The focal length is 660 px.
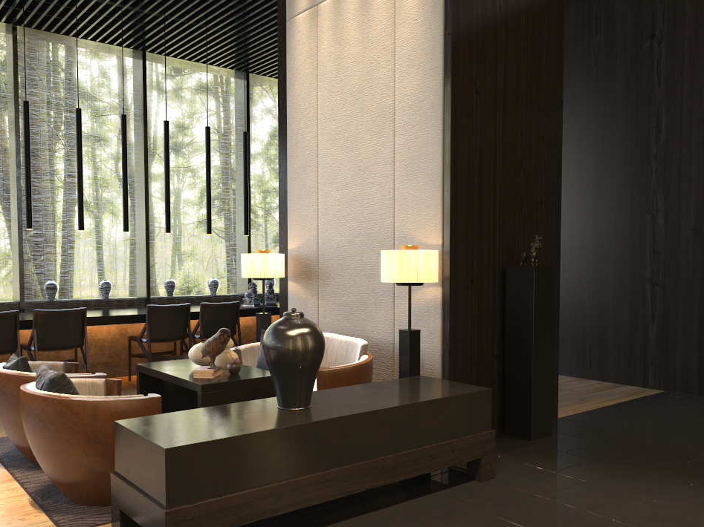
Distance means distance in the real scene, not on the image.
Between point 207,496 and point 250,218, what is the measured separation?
23.4ft

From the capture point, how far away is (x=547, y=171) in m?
5.05

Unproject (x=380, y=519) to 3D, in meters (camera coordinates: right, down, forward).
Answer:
(0.14, 1.23, 3.08)

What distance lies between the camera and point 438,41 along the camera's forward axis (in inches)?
177

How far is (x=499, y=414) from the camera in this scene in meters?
4.71

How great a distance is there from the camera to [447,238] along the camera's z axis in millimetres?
4416

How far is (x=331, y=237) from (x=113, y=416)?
2.65 metres

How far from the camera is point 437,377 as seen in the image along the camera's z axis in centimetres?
450

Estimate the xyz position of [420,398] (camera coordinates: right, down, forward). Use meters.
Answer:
(0.36, 0.71, 3.44)

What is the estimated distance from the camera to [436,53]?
4.52 m

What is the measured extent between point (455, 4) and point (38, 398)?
3.45m

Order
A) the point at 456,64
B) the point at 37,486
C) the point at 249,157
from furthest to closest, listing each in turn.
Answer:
the point at 249,157
the point at 456,64
the point at 37,486

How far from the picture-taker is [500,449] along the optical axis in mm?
4272

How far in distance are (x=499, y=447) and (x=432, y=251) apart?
1393mm

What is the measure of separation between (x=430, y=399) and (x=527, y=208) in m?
2.07

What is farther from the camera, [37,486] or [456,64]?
[456,64]

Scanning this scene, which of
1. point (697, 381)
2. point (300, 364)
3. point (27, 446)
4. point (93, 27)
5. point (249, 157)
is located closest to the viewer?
point (300, 364)

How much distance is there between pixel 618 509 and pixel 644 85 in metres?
4.67

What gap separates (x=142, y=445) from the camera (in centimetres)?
268

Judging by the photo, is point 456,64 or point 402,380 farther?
point 456,64

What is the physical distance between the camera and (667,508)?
3.23 m

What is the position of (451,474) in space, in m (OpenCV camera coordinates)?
(0.58, 1.23, 3.76)

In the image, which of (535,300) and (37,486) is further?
(535,300)
